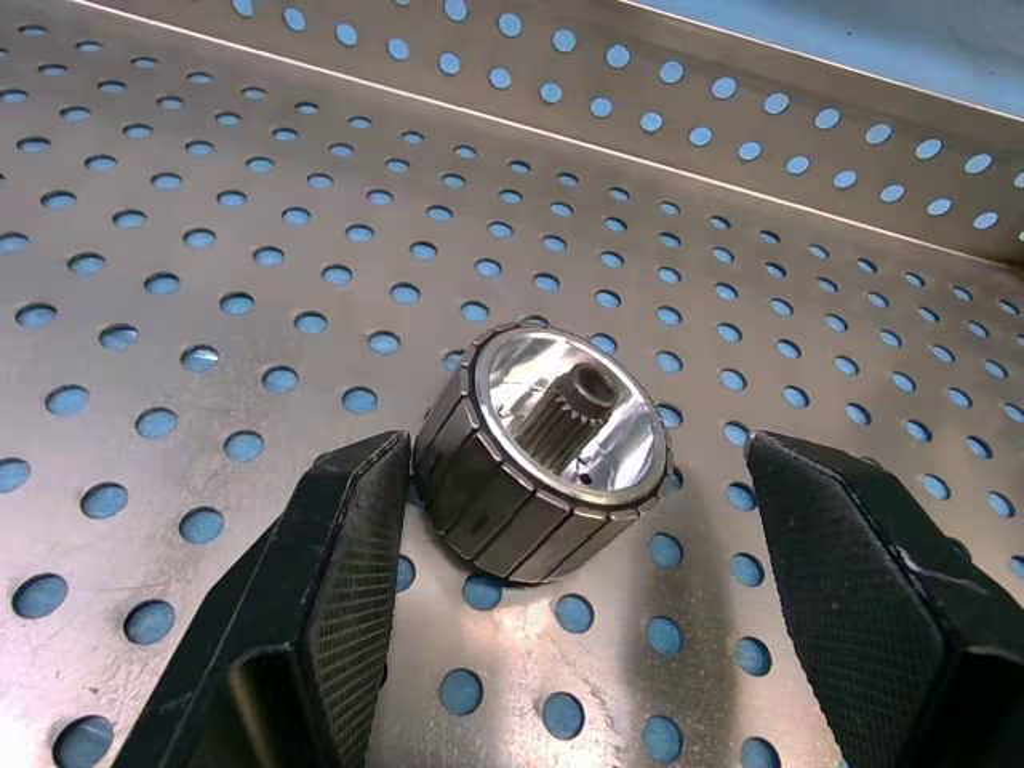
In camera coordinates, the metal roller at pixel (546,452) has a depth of 3.7 in.
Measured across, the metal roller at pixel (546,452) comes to 1.5 in.
